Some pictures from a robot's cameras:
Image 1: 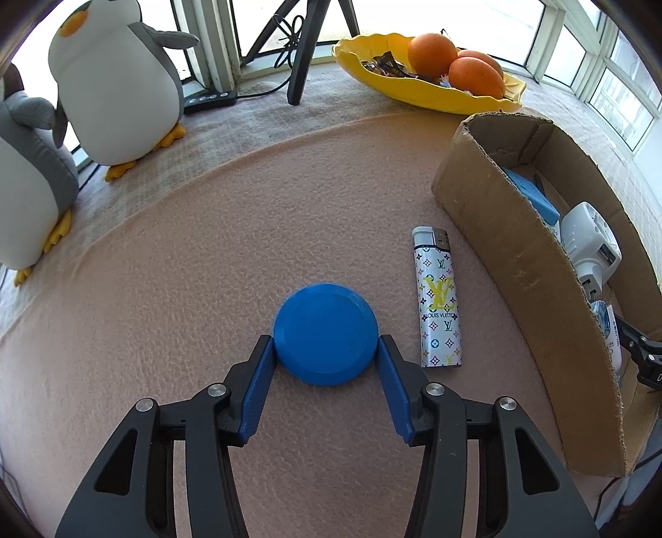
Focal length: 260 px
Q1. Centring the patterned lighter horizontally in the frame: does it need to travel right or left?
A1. left

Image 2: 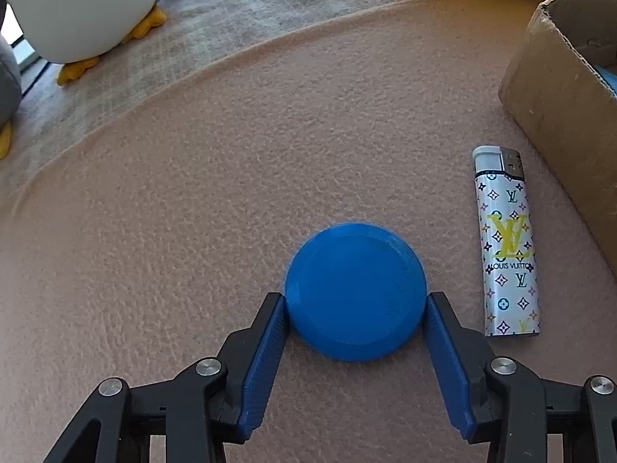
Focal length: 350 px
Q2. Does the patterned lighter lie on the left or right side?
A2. right

